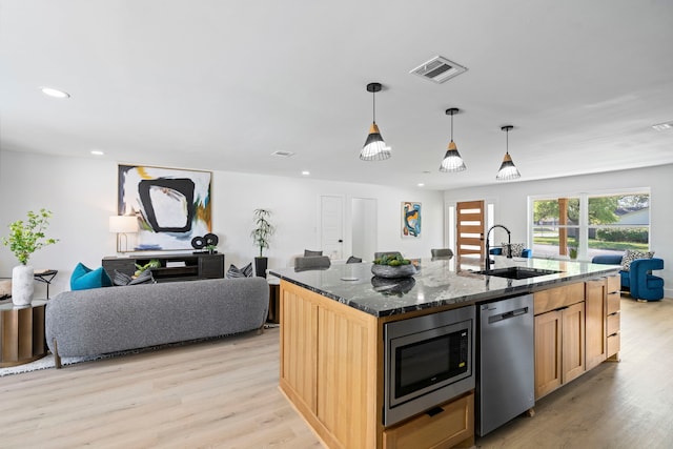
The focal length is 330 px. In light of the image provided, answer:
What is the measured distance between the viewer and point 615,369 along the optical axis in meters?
2.93

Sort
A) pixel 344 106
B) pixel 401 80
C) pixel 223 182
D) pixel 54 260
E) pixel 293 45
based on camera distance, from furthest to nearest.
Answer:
1. pixel 223 182
2. pixel 54 260
3. pixel 344 106
4. pixel 401 80
5. pixel 293 45

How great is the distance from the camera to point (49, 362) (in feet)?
10.0

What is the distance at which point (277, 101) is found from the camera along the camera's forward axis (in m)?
2.89

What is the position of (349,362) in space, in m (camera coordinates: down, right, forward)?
(0.71, 0.07, 1.70)

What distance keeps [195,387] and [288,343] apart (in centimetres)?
89

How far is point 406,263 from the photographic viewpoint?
2320mm

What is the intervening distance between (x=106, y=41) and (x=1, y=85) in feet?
4.56

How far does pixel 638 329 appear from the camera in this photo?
398 cm

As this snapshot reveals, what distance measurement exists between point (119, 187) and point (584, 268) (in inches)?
260

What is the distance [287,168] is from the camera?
618 cm

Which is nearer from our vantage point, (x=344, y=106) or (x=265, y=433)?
(x=265, y=433)

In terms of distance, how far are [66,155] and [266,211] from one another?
11.2ft

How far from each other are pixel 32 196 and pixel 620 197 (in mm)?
10353

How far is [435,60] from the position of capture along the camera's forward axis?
217 centimetres

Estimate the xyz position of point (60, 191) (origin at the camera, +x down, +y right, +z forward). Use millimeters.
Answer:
(-520, -4402, 5262)

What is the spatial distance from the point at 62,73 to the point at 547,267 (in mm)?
4158

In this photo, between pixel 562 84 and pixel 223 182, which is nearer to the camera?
pixel 562 84

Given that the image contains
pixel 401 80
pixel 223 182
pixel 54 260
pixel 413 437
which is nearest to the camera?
pixel 413 437

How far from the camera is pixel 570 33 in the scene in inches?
72.8

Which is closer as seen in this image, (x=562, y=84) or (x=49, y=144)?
(x=562, y=84)

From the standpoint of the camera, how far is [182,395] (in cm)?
249

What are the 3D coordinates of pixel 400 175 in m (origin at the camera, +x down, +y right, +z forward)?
(-1.03, 1.33, 6.88)
